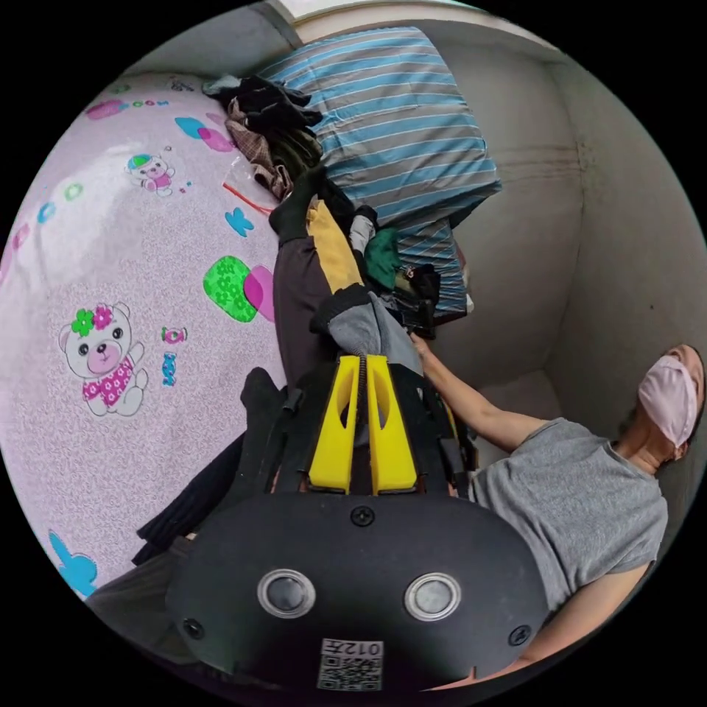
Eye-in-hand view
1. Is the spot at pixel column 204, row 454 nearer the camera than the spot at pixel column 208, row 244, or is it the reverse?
The spot at pixel column 204, row 454.
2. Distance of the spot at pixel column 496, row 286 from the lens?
79.7 inches.
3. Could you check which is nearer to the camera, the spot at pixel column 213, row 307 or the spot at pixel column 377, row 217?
The spot at pixel column 213, row 307.
